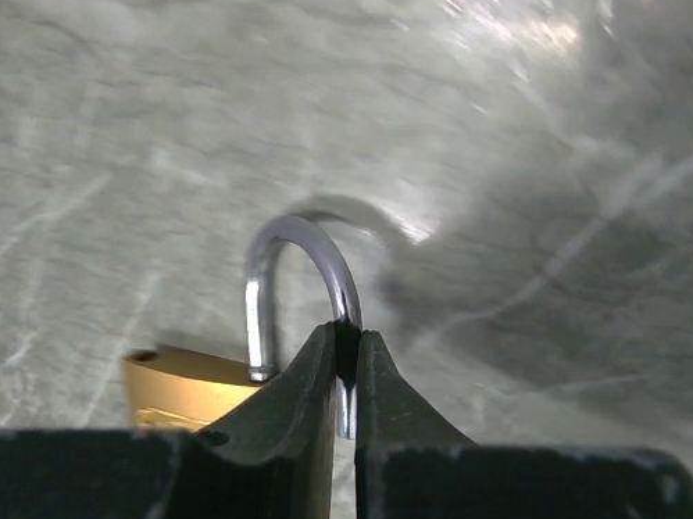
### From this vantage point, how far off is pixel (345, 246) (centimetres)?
The camera is 17cm from pixel (345, 246).

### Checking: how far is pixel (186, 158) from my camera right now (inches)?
7in or so.

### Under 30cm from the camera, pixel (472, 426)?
Yes

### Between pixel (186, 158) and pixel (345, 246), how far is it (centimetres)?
Close to 6cm.

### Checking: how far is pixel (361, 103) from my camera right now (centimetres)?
Its depth is about 15cm.

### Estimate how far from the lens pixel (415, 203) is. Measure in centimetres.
Somewhere near 15cm.

